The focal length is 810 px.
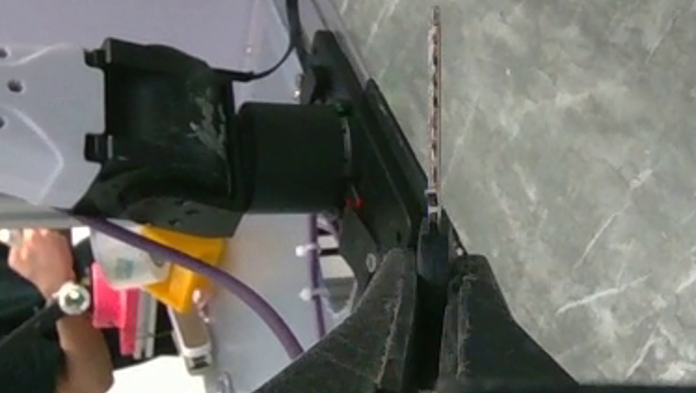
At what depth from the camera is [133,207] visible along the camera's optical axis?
0.41 m

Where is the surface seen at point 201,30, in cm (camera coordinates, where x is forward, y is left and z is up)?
(72.9, 12.4, 14.5)

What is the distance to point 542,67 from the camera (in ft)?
0.97

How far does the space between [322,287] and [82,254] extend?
1033mm

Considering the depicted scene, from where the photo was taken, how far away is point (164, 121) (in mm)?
406

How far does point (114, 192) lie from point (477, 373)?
0.34 m

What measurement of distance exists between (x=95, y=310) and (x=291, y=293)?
3.107 feet

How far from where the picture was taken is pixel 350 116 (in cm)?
46.2

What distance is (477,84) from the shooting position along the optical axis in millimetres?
345

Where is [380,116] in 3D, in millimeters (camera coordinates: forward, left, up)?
(449, -19, 44)

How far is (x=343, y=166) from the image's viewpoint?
45.3cm

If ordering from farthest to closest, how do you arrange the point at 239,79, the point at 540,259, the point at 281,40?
the point at 281,40, the point at 239,79, the point at 540,259

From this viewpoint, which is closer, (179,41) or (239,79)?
(239,79)

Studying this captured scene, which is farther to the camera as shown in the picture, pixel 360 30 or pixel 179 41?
pixel 179 41

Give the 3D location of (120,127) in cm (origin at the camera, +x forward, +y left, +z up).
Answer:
(39.5, 10.4, 3.2)

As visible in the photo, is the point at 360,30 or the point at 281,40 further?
the point at 281,40

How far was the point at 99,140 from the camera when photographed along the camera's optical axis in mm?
388

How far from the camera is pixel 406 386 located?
0.09 m

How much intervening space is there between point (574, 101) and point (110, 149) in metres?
0.22

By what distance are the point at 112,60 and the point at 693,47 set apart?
0.28m

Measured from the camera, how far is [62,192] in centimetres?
39.7

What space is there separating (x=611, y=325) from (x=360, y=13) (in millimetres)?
286

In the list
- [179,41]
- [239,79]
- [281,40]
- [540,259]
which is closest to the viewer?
[540,259]
